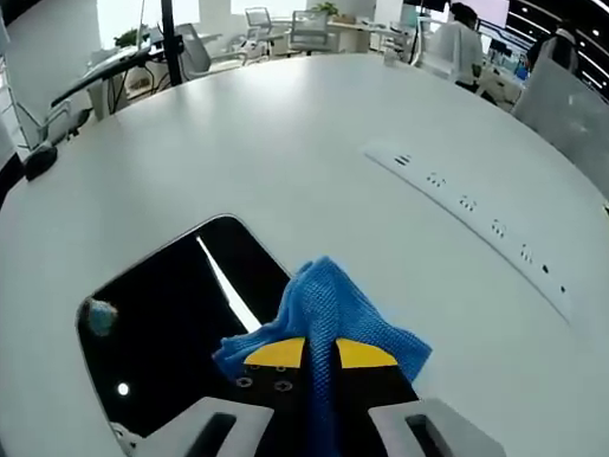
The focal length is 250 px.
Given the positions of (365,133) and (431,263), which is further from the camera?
(365,133)

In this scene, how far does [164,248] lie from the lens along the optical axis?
0.170 m

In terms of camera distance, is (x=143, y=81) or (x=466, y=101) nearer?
(x=466, y=101)

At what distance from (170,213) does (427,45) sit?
83.35 inches

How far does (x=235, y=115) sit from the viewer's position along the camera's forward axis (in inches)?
12.75

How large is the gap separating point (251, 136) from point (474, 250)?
0.271 m

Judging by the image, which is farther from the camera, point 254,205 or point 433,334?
point 254,205

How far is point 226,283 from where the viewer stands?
0.508 ft

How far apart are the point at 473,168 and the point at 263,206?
0.269 meters

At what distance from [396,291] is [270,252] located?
92mm

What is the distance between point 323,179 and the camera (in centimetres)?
23.2

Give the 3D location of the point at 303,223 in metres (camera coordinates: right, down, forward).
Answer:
(-0.001, -0.004, 0.196)

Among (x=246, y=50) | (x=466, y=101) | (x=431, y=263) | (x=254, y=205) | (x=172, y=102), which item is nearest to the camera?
(x=431, y=263)

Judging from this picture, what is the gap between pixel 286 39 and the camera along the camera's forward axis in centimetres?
292.7

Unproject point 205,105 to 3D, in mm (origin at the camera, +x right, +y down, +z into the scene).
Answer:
(-166, -204, 356)

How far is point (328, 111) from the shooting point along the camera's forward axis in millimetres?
335

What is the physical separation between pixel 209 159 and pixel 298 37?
322.1cm

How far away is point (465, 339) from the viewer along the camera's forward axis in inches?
5.26

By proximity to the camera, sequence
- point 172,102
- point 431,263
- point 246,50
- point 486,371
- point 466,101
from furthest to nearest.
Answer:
point 246,50
point 466,101
point 172,102
point 431,263
point 486,371

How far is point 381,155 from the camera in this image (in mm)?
264

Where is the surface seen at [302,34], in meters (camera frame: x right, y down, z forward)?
(-0.031, -2.437, 2.450)

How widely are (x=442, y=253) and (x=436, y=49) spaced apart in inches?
77.15

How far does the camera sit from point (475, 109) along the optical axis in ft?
1.478
